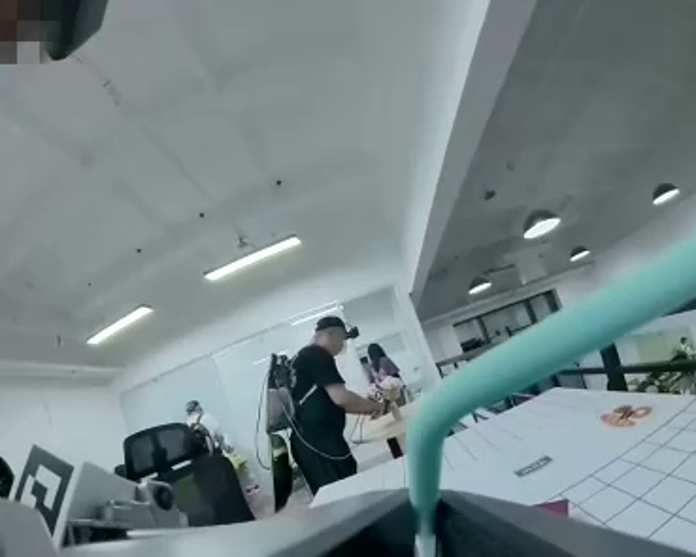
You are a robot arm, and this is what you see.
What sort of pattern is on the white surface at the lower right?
Dark grid lines
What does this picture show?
It shows a close-up bent teal tube in front of a white tabletop, with people and office furniture in a bright room behind it.
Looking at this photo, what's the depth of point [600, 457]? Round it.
0.3 metres.
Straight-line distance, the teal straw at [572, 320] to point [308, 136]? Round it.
3.5 metres.
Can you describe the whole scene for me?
This is a tilted view of a bright indoor workspace with white walls, glass panels and several ceiling lights. A person in dark clothes, a cap and a backpack stands at a table, with other people farther back. A bent teal tube stretches across the foreground above a white surface with dark grid lines.
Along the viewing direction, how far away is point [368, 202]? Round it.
4.4 metres.
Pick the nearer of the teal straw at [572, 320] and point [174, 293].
The teal straw at [572, 320].
